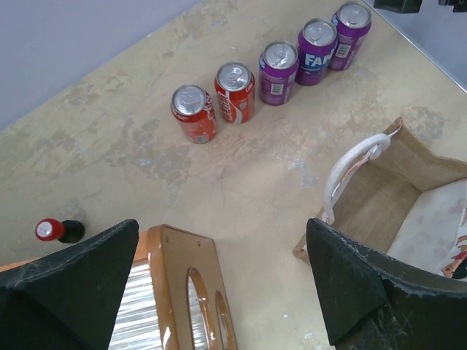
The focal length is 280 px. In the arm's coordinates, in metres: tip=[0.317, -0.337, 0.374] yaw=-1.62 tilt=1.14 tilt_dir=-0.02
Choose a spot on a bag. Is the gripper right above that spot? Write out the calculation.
Bag: pixel (396, 207)
Spot straight below the gripper: (242, 253)
Gap right in the image ≈ 0.267 m
Gap up in the image ≈ 0.074 m
Image right, in the arm's axes = (cos(yaw), sin(yaw)) = (cos(-1.62), sin(-1.62)) = (-0.049, -0.999)
Image up, in the arm's axes = (-sin(yaw), cos(yaw)) = (0.999, -0.049)
Move = gap right × image right + gap up × image up = 0.267 × (-0.049, -0.999) + 0.074 × (0.999, -0.049) = (0.061, -0.270) m
Goal = tip + move = (0.317, -0.337) + (0.061, -0.270) = (0.378, -0.607) m
Length of the move = √(0.061² + (-0.270)²) = 0.277 m
Lined up (within 0.02 m)? 0.277 ≥ 0.02, so no
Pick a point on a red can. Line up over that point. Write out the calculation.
Red can: pixel (234, 82)
Spot straight below the gripper: (242, 253)
Gap right in the image ≈ -0.005 m
Gap up in the image ≈ 0.250 m
Image right, in the arm's axes = (cos(yaw), sin(yaw)) = (cos(-1.62), sin(-1.62)) = (-0.049, -0.999)
Image up, in the arm's axes = (-sin(yaw), cos(yaw)) = (0.999, -0.049)
Move = gap right × image right + gap up × image up = -0.005 × (-0.049, -0.999) + 0.250 × (0.999, -0.049) = (0.250, -0.007) m
Goal = tip + move = (0.317, -0.337) + (0.250, -0.007) = (0.567, -0.344) m
Length of the move = √(0.250² + (-0.007)²) = 0.250 m
Lined up to begin with (within 0.02 m)? 0.250 ≥ 0.02, so no
